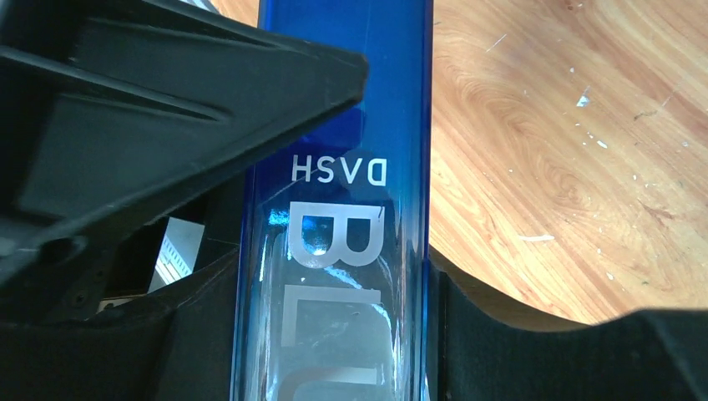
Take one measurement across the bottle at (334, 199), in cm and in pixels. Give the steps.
Physical size: about 5.3 cm
Edge pixels: (246, 198), (426, 202)
Size in pixels = sqrt((426 - 246)^2 + (202 - 198)^2) = 180 px
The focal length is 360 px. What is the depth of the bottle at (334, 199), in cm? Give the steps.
Depth = focal length * physical size / size in pixels = 360 * 5.3 / 180 = 10.6 cm
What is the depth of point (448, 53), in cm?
36.5
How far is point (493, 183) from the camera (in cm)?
37.5
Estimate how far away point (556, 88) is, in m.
0.322
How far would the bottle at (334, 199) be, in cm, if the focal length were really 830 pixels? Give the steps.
Depth = focal length * physical size / size in pixels = 830 * 5.3 / 180 = 24.4 cm
